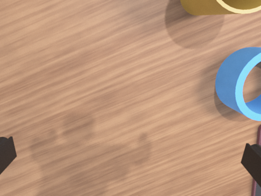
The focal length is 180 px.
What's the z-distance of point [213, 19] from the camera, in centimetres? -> 25.1 cm or so.
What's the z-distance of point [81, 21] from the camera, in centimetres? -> 23.8 cm or so.
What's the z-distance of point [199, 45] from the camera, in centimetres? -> 25.9 cm or so.
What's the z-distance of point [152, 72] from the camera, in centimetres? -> 26.4 cm or so.
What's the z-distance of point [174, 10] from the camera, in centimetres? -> 24.4 cm or so.
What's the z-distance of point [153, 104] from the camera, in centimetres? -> 27.8 cm or so.
